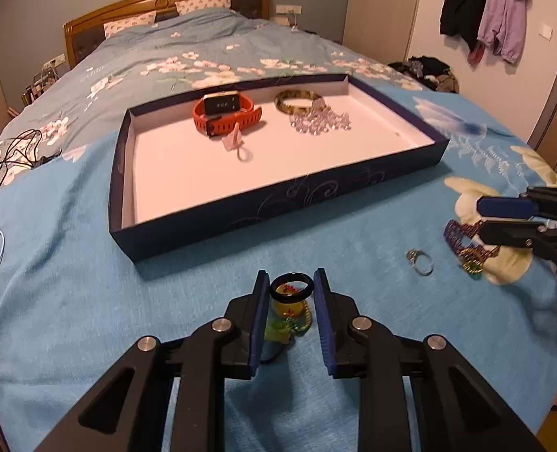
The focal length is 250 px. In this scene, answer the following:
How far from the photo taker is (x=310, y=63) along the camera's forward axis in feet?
2.380

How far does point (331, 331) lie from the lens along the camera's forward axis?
78mm

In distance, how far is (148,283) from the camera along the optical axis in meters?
0.134

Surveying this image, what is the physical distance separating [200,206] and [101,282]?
0.087 metres

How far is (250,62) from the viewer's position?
0.710 metres

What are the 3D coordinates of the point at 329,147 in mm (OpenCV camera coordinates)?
(48, -74, 224)

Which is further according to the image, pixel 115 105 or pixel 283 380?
pixel 115 105

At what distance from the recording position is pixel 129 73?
513 mm

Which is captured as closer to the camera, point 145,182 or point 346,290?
point 346,290

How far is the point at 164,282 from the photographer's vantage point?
135 mm

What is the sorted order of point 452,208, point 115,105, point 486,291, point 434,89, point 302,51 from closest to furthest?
point 486,291 → point 452,208 → point 115,105 → point 302,51 → point 434,89

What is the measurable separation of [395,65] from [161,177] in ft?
6.120

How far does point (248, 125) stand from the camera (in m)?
0.236

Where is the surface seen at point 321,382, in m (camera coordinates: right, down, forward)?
(0.020, 0.078, 0.104)

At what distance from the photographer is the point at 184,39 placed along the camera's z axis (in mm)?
1008

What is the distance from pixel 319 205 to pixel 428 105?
1.083ft

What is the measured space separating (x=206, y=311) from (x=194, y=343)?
0.058 metres

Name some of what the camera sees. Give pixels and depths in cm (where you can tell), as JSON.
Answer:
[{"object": "gold bangle", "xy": [297, 100]}, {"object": "black ring", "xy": [291, 289]}, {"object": "orange watch", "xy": [227, 115]}, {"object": "dark blue tray", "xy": [280, 199], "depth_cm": 15.7}]
